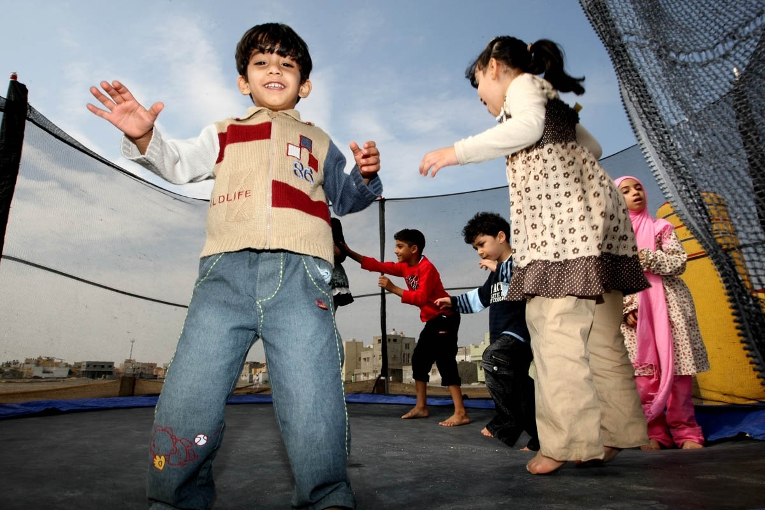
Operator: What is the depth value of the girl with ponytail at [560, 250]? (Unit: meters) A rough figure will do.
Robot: 1.96 m or so.
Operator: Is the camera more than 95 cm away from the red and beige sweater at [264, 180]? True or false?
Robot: true
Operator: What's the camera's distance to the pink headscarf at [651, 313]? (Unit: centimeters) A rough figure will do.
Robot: Around 276 cm.
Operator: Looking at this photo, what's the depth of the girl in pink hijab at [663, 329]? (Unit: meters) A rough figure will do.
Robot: It's roughly 2.70 m from the lens.
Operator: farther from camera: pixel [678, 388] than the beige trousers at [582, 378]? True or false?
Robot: true
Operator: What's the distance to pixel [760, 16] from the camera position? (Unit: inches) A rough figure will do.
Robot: Maybe 73 in.
